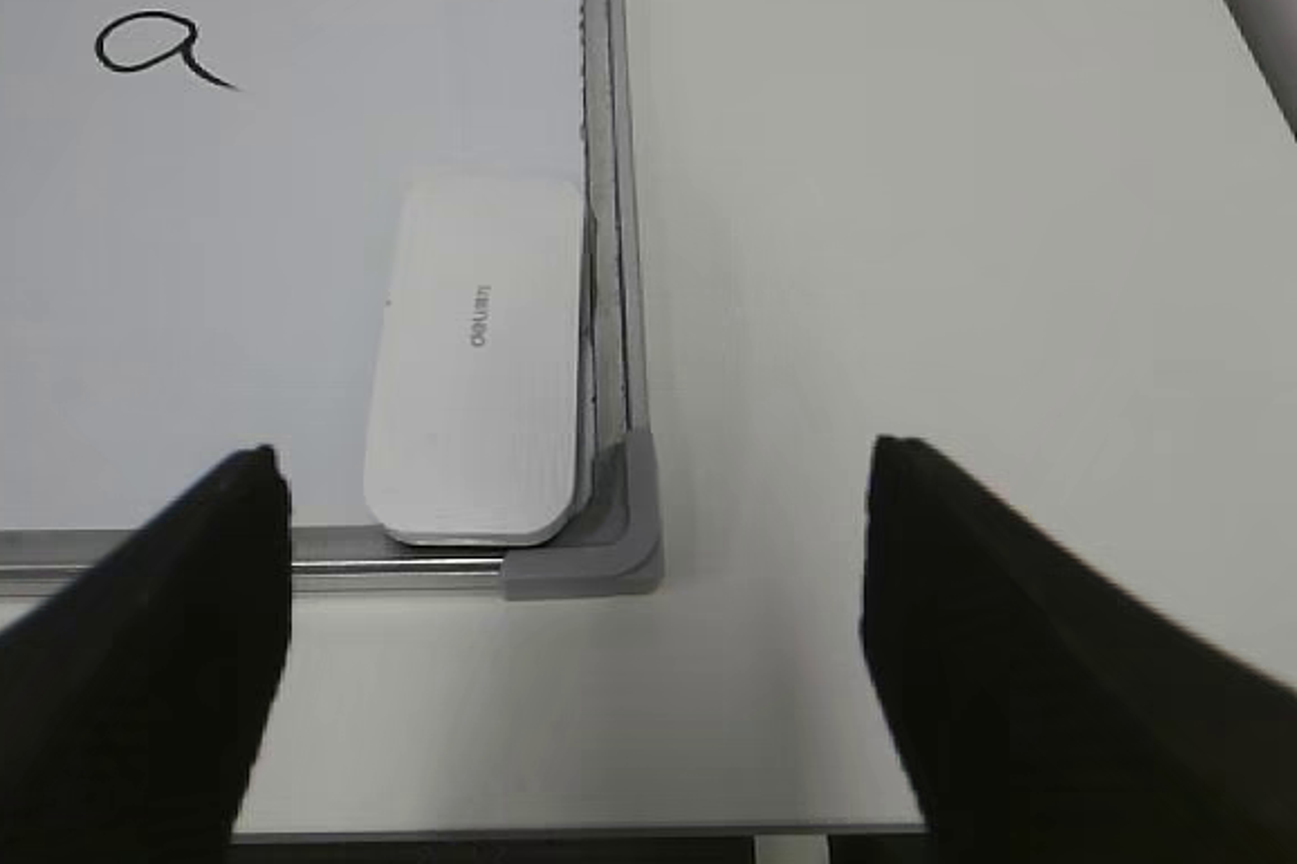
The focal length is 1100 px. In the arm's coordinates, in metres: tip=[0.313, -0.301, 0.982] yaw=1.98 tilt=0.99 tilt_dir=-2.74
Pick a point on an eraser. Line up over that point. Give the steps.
Eraser: pixel (479, 364)
Where the gripper would land: (551, 791)
Error right in the picture ≈ -0.023 m
Error up in the picture ≈ 0.116 m
Picture right, in the arm's axes = (cos(yaw), sin(yaw)) = (cos(1.98), sin(1.98)) = (-0.398, 0.917)
Picture up, in the arm's axes = (-sin(yaw), cos(yaw)) = (-0.917, -0.398)
Move = error right × picture right + error up × picture up = -0.023 × (-0.398, 0.917) + 0.116 × (-0.917, -0.398) = (-0.097, -0.067) m
Goal = tip + move = (0.313, -0.301) + (-0.097, -0.067) = (0.216, -0.368) m
Length of the move = √((-0.097)² + (-0.067)²) = 0.118 m
Already lined up (within 0.02 m)? 0.118 ≥ 0.02, so no
